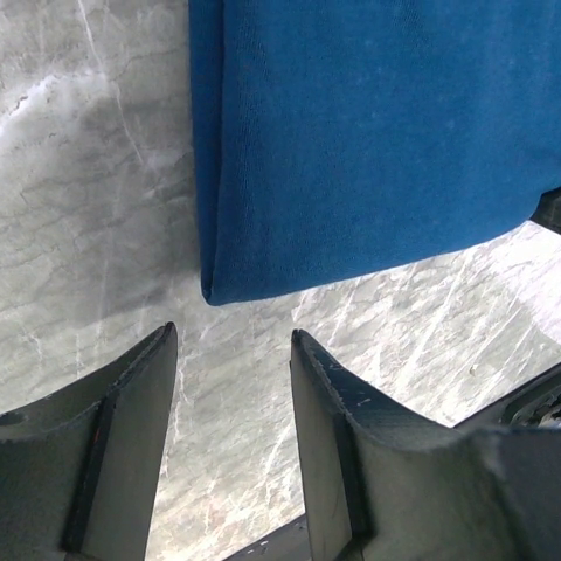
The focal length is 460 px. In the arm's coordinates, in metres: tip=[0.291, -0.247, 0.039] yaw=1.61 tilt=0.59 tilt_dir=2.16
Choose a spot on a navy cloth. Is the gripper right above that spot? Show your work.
Navy cloth: pixel (375, 134)
Going straight down, the gripper lands at: (204, 301)
Offset right in the picture ≈ 0.066 m
Offset up in the picture ≈ 0.052 m
Picture right, in the arm's axes = (cos(yaw), sin(yaw)) = (cos(1.61), sin(1.61)) = (-0.039, 0.999)
Picture up, in the arm's axes = (-sin(yaw), cos(yaw)) = (-0.999, -0.039)
Move = offset right * picture right + offset up * picture up = 0.066 * (-0.039, 0.999) + 0.052 * (-0.999, -0.039) = (-0.055, 0.064) m
New position = tip + move = (0.291, -0.247) + (-0.055, 0.064) = (0.236, -0.183) m
Length of the move = sqrt((-0.055)^2 + 0.064^2) = 0.084 m
Lined up (within 0.02 m)? 0.084 >= 0.02, so no
